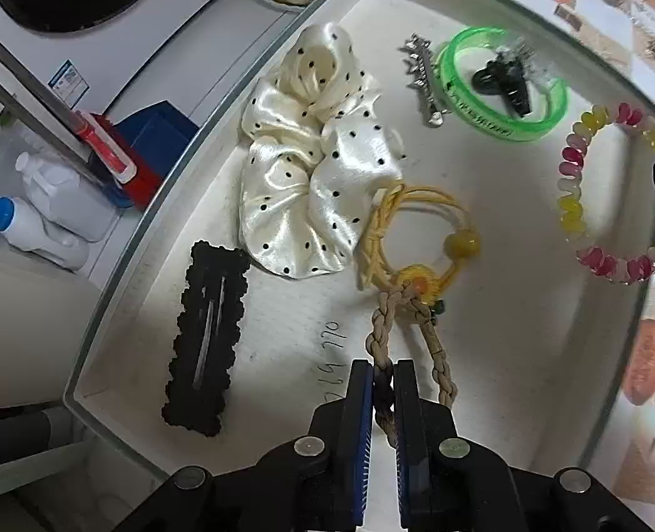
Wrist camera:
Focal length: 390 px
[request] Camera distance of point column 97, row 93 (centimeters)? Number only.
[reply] 71.6
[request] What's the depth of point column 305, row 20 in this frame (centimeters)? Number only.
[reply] 16.4
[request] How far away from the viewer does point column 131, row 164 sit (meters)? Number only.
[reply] 0.601
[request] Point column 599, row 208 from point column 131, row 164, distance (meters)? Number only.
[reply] 0.672
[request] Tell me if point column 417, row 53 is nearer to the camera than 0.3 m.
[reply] Yes.
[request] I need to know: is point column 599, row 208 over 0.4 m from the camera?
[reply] No.
